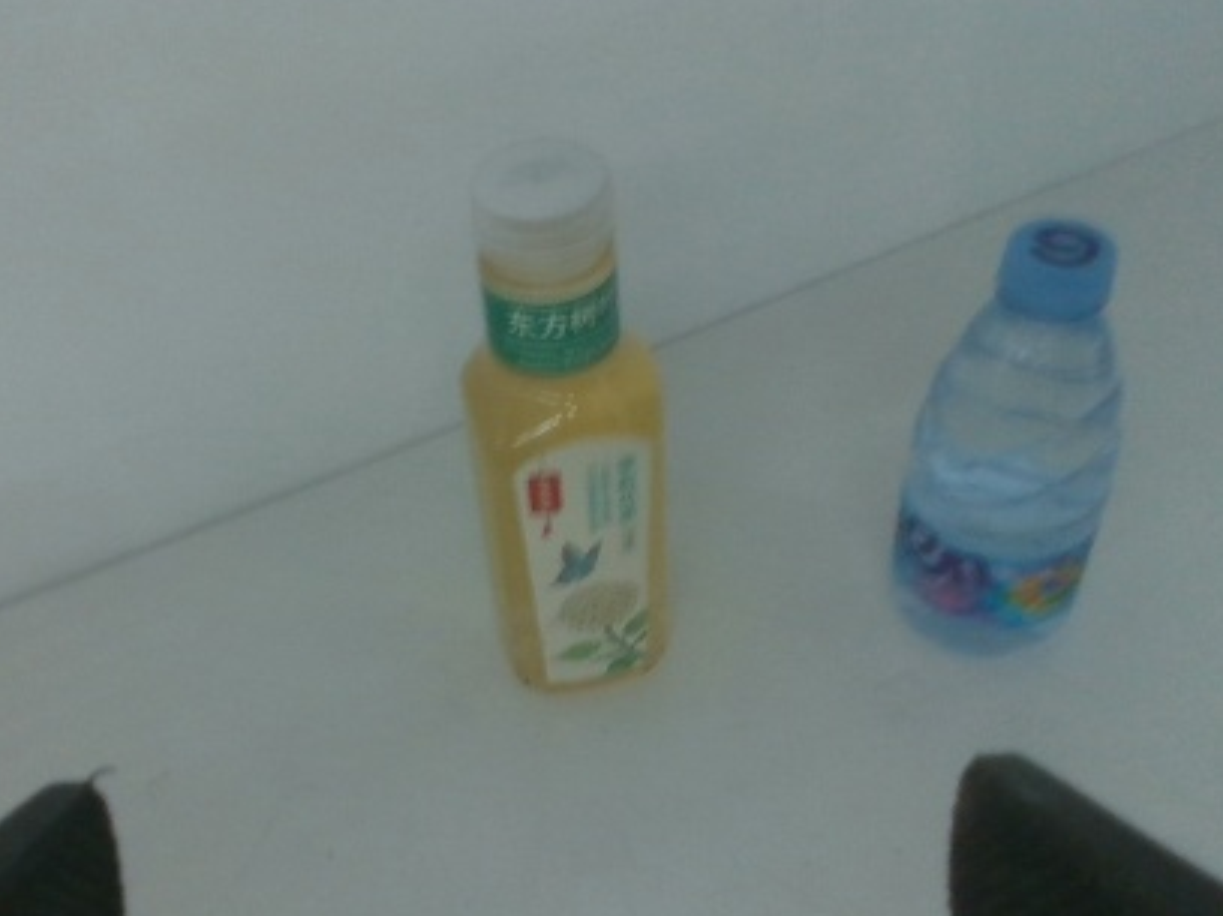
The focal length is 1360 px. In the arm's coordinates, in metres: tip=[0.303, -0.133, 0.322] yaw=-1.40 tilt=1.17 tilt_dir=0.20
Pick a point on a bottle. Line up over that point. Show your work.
Bottle: pixel (563, 373)
Where the gripper would land: below the image
Gap right in the image ≈ 0.008 m
Gap up in the image ≈ 0.250 m
Image right, in the arm's axes = (cos(yaw), sin(yaw)) = (cos(-1.40), sin(-1.40)) = (0.170, -0.985)
Image up, in the arm's axes = (-sin(yaw), cos(yaw)) = (0.985, 0.170)
Move = gap right * image right + gap up * image up = 0.008 * (0.170, -0.985) + 0.250 * (0.985, 0.170) = (0.248, 0.035) m
New position = tip + move = (0.303, -0.133) + (0.248, 0.035) = (0.551, -0.098) m
Distance to move = sqrt(0.248^2 + 0.035^2) = 0.250 m
Lined up already (within 0.02 m)? 0.250 >= 0.02, so no
